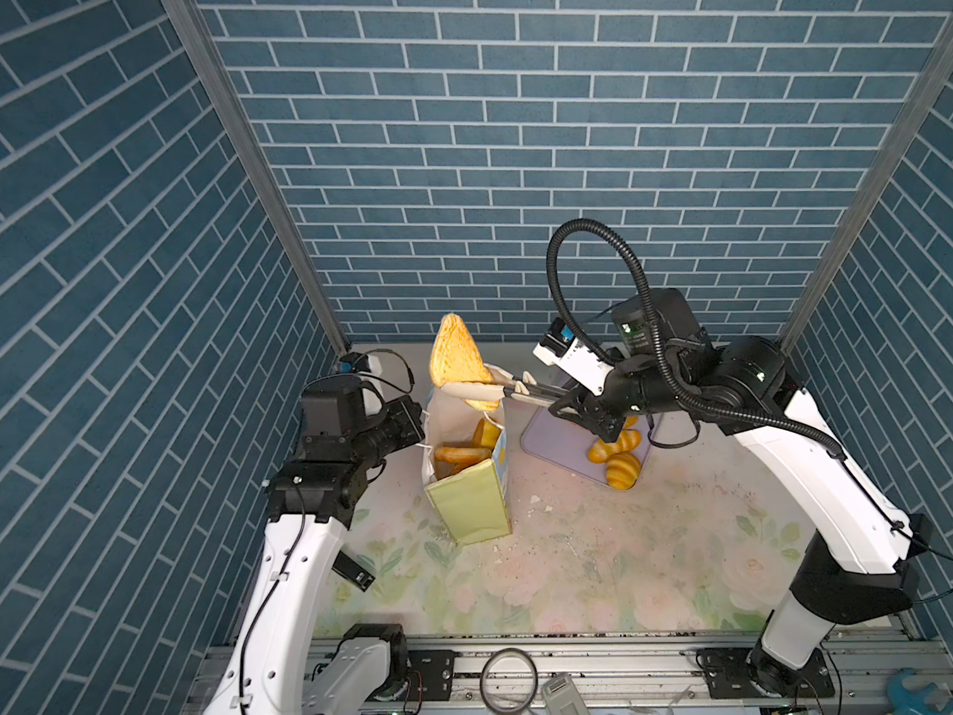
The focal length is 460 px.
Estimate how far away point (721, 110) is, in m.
0.842
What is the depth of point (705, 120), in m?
0.849
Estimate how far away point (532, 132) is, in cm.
86.9
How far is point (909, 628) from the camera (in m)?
0.846
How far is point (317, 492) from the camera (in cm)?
47.6
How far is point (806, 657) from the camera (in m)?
0.612
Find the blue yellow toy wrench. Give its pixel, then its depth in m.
(916, 705), 0.705 m
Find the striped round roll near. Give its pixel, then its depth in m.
(623, 469), 0.951 m
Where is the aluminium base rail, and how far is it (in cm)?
(631, 690), 73.9 cm
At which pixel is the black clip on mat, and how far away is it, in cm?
(345, 566), 84.1 cm
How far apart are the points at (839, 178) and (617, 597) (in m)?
0.931
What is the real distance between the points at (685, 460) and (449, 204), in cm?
74.9
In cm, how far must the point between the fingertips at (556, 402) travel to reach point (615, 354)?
10.9
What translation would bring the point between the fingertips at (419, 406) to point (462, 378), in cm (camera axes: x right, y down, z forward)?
8.6, -4.4, -9.2
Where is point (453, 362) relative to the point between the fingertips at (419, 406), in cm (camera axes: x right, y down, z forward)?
7.5, -6.5, -10.3
